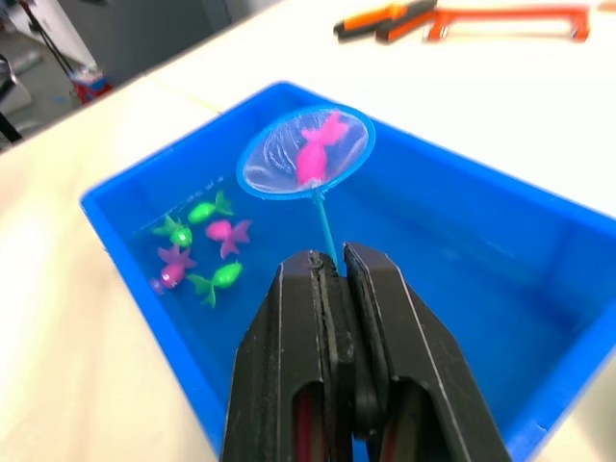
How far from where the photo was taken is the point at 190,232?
30.3 cm

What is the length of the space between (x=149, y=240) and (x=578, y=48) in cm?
50.7

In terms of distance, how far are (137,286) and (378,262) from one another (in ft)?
0.592

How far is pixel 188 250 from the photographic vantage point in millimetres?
293

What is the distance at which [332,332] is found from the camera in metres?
0.064

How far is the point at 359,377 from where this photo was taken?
6.1 cm

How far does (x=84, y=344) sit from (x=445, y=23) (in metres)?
0.574

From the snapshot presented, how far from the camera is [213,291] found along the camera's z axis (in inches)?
10.40

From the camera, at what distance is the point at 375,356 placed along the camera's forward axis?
60 millimetres

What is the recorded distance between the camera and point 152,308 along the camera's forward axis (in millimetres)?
203

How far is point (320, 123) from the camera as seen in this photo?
0.672ft

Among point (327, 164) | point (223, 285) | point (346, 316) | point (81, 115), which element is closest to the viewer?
point (346, 316)

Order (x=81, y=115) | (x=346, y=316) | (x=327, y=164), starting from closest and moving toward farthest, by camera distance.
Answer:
1. (x=346, y=316)
2. (x=327, y=164)
3. (x=81, y=115)

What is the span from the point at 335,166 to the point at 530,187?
11.0 cm

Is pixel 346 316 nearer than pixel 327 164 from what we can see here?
Yes

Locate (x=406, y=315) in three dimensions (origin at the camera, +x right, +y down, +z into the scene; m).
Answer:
(0.017, 0.015, 0.064)

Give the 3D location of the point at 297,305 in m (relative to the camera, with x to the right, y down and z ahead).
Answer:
(-0.002, 0.014, 0.066)

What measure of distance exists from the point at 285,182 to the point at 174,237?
0.146m

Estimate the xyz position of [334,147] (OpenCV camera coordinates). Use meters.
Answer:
(0.014, -0.041, 0.195)

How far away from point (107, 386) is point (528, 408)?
25.2 centimetres

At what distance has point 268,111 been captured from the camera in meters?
0.334
